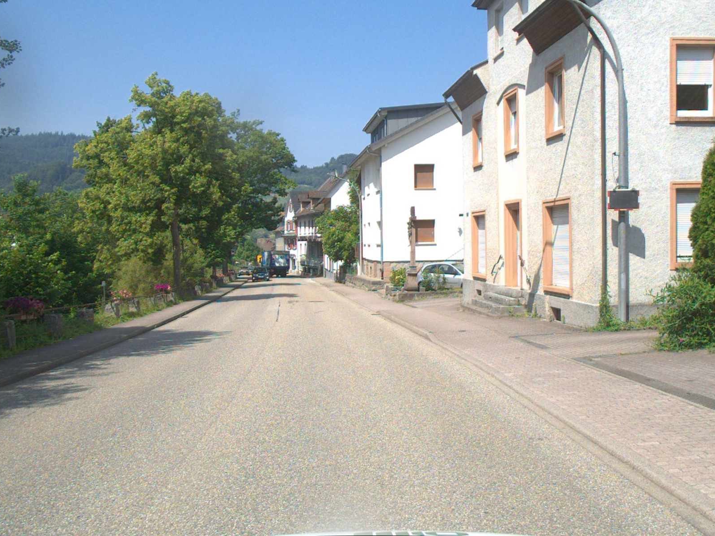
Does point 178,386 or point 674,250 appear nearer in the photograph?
point 178,386

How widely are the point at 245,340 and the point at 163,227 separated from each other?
23125mm

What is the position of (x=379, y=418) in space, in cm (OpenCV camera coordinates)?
(23, 149, 750)

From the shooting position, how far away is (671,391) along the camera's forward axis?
8197 mm

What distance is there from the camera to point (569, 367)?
34.1 feet

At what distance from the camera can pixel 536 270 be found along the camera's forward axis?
1923 cm

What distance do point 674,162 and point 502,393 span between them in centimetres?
920

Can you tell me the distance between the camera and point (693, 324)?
11.5m

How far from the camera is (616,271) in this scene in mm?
15566

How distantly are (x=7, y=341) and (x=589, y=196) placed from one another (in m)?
12.2

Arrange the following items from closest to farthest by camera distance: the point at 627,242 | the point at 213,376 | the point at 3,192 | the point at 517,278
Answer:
1. the point at 213,376
2. the point at 627,242
3. the point at 517,278
4. the point at 3,192

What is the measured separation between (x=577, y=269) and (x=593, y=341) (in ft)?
11.8

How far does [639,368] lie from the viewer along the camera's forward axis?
32.5 ft

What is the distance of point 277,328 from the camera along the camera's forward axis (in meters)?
18.8

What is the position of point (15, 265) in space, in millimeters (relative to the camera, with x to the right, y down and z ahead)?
(-8821, -74, 18821)

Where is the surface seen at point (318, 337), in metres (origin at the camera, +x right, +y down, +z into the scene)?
(-0.87, 1.49, 16.19)

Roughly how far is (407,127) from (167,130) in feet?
42.6

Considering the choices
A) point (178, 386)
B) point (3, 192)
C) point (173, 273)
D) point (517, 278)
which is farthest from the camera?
point (3, 192)

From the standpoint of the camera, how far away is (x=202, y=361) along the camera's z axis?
12.5 m

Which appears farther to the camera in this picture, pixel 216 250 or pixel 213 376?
pixel 216 250

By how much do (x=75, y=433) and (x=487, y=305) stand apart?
15.4 m

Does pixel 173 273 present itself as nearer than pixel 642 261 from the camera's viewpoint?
No

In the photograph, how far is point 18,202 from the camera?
5088 cm
